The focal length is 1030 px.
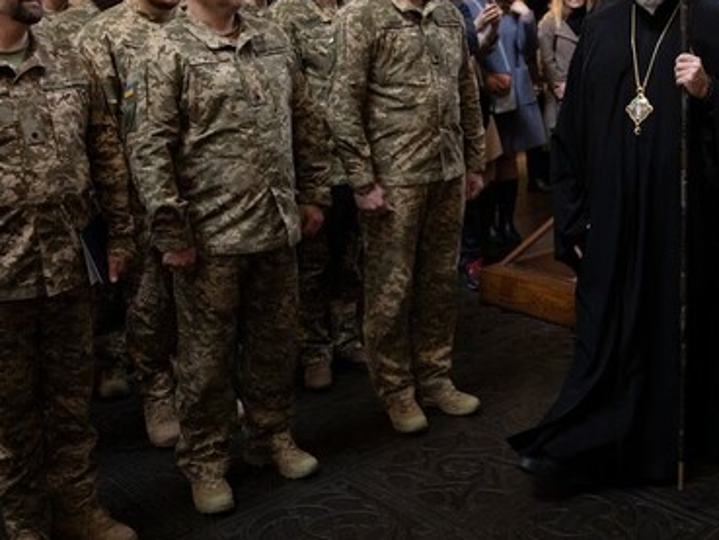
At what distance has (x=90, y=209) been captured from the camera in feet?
11.6

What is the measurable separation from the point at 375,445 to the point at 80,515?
4.11 ft

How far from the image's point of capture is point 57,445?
366 centimetres

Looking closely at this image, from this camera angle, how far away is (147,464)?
4.47 metres

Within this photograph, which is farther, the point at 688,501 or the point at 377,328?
the point at 377,328

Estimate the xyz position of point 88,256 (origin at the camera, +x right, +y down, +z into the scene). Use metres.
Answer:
(-0.88, -0.05, 3.50)

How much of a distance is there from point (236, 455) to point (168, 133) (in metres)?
1.48

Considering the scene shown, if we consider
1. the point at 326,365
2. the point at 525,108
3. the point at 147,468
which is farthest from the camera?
the point at 525,108

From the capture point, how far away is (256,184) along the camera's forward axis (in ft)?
12.4

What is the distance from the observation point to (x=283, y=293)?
3987 millimetres

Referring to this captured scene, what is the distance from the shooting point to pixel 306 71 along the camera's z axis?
17.2 feet

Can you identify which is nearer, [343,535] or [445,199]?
[343,535]

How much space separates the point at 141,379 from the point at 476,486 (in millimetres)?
1628

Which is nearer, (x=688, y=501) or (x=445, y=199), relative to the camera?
(x=688, y=501)

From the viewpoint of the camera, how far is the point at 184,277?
12.7ft

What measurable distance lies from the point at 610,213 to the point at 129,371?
276 cm

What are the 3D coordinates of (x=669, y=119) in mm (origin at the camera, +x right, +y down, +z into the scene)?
(1136, -550, 3690)

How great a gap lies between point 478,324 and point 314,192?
2.08m

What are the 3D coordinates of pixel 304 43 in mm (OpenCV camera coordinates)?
(-270, -1131, 5185)

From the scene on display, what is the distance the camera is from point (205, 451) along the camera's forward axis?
3986 mm

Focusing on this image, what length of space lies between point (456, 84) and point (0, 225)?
2126 mm

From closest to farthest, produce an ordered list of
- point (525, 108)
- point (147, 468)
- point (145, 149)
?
point (145, 149), point (147, 468), point (525, 108)

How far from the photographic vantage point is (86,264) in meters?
3.46
